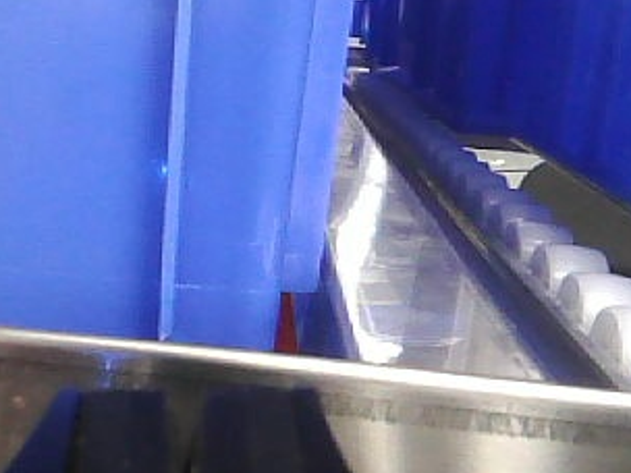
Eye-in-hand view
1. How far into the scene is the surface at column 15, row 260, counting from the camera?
~22.5 cm.
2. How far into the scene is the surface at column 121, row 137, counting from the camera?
~22.0 cm.
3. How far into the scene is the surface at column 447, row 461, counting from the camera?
~21.6 cm.
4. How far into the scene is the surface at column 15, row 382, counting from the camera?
~21.1 cm.
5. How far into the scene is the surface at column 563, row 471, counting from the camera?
~21.8 cm.
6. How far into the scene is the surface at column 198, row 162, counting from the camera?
~22.2 cm.
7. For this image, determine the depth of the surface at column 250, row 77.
~21.8 cm.
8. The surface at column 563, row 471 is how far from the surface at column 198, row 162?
~9.6 cm.
